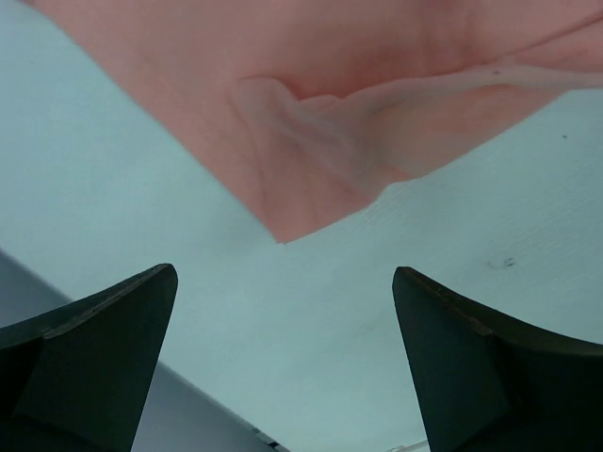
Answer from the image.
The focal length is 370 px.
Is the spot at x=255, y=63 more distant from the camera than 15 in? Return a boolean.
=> false
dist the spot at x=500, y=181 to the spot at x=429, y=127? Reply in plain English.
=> distance from the spot at x=500, y=181 to the spot at x=429, y=127 is roughly 2 in
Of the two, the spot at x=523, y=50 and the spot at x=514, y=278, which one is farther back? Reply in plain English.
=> In terms of distance to the camera, between the spot at x=523, y=50 and the spot at x=514, y=278 the larger belongs to the spot at x=514, y=278.
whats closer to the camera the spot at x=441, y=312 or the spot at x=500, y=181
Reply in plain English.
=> Of the spot at x=441, y=312 and the spot at x=500, y=181, the one in front from the camera's view is the spot at x=441, y=312.
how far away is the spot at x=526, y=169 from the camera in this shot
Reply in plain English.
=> The spot at x=526, y=169 is at a depth of 8 in.
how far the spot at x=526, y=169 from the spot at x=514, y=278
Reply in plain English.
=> As the crow flies, the spot at x=526, y=169 to the spot at x=514, y=278 is 3 in.
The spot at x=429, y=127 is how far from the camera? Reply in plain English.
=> The camera is separated from the spot at x=429, y=127 by 8 in.
